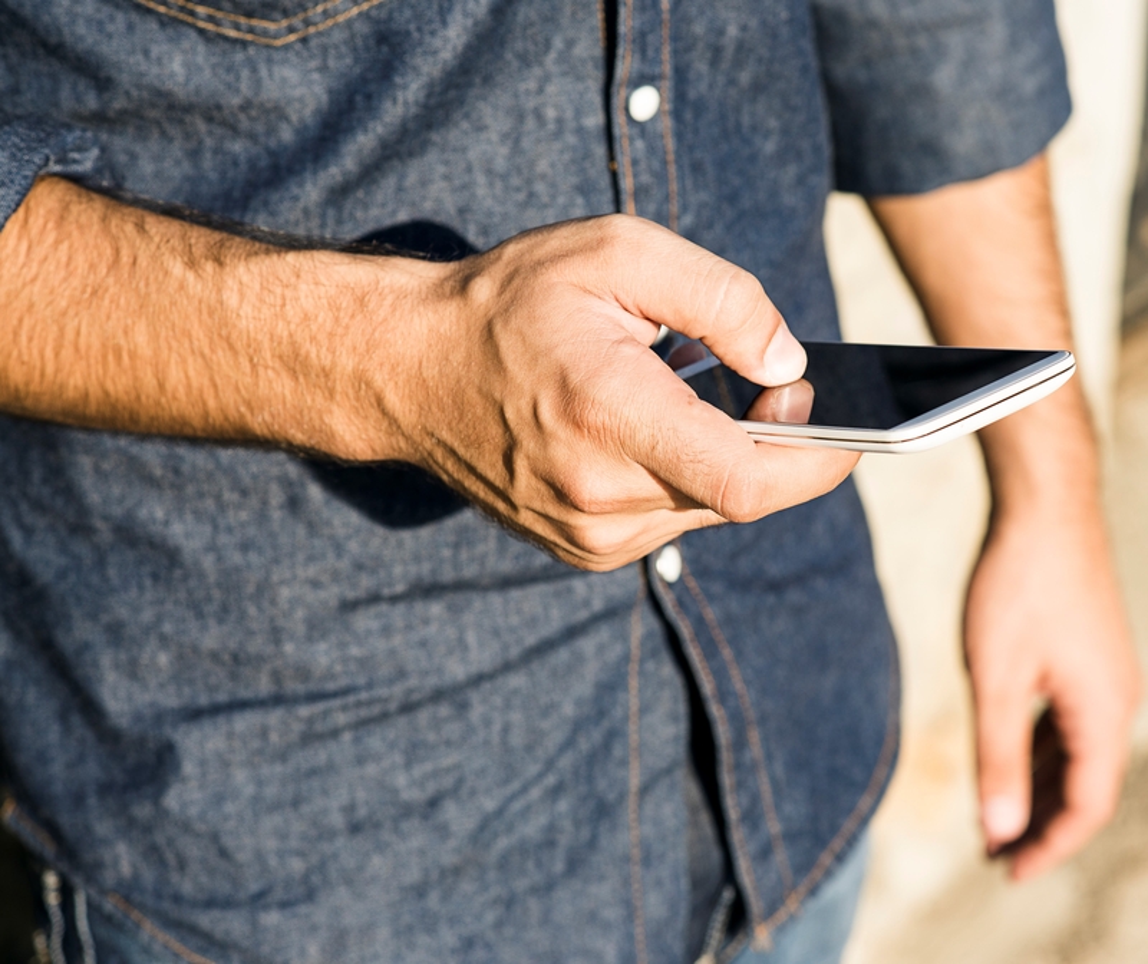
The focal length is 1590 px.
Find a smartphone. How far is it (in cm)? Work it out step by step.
Position in the image: (883, 393)
Opposite edges: (702, 399), (1069, 376)
Size in the image = sqrt((1069 - 702)^2 + (399 - 376)^2) = 368 px
Actual size: about 10.7 cm
Distance = focal length * actual size / size in the image = 1590 * 10.7 / 368 = 46.2 cm
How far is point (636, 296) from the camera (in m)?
0.448
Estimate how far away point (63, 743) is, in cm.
57.8
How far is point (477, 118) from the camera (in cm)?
54.1
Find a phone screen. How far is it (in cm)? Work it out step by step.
Position in the image: (873, 382)
Opposite edges: (700, 396), (1054, 353)
Size in the image = sqrt((1054 - 700)^2 + (396 - 353)^2) = 357 px
Actual size: about 10.7 cm
Distance = focal length * actual size / size in the image = 1590 * 10.7 / 357 = 47.7 cm
